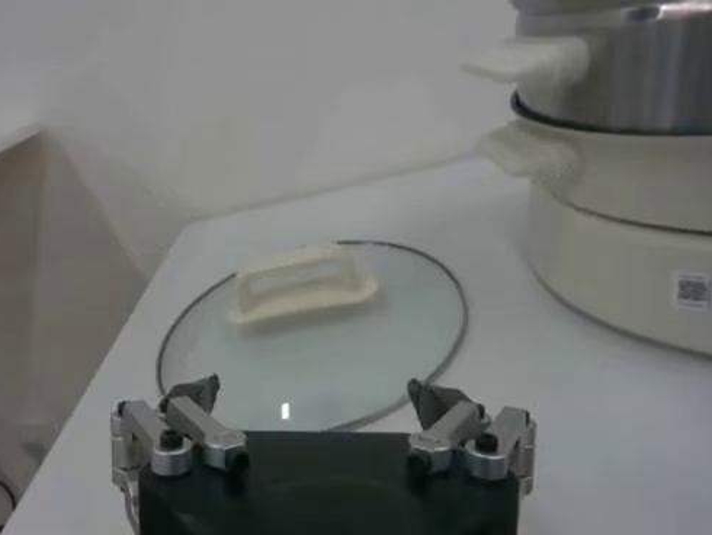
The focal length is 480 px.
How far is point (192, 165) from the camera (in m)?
0.727
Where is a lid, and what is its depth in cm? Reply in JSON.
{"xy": [334, 320], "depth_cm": 43.4}
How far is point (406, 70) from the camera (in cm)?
64.4
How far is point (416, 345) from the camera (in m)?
0.381
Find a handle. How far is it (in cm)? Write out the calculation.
Pixel: (310, 279)
Opposite edges: (235, 294), (361, 269)
Size in the image = sqrt((361 - 235)^2 + (294 - 269)^2) = 128 px
Actual size ≈ 11.1 cm
Depth = focal length * actual size / size in the image = 480 * 11.1 / 128 = 41.6 cm
